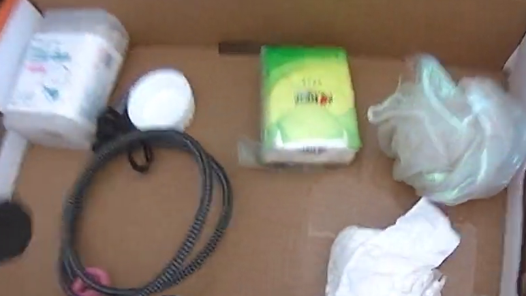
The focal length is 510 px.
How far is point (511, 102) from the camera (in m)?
0.238
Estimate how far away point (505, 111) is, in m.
0.231
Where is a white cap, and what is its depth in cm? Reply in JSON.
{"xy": [160, 101], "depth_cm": 29.2}
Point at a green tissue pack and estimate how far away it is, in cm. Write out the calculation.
Location: (308, 95)
Edge pixels: (262, 105), (355, 106)
Span in the image = √((355 - 262)² + (106 - 105)²) = 93 px
True span ≈ 5.1 cm
Depth = focal length · true span / span in the image = 510 · 5.1 / 93 = 28.0 cm
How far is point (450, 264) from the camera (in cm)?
26.0
